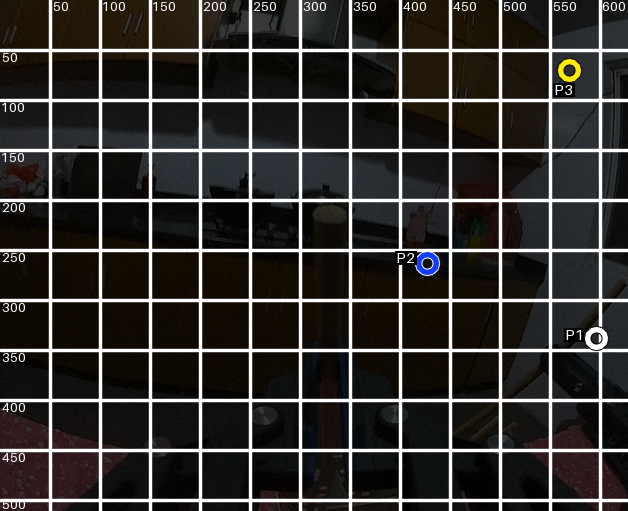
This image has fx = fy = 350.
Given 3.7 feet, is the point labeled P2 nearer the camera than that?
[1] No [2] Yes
1
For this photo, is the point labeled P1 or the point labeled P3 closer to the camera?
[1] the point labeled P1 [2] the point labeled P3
1
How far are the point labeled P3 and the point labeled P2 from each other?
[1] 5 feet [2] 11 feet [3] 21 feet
1
